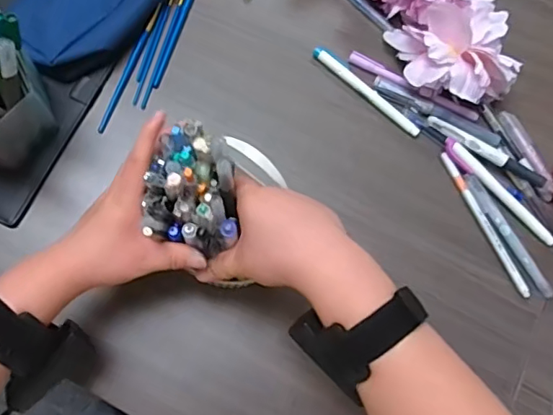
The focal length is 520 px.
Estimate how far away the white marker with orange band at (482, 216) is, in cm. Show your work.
Endpoints: (442, 152), (529, 298)
Real size ~ 16.6 cm
Size in the image = sqrt((529 - 442)**2 + (298 - 152)**2) = 170 px
Distance from the camera = focal length * real size / size in the image = 520 * 16.6 / 170 = 50.8 cm
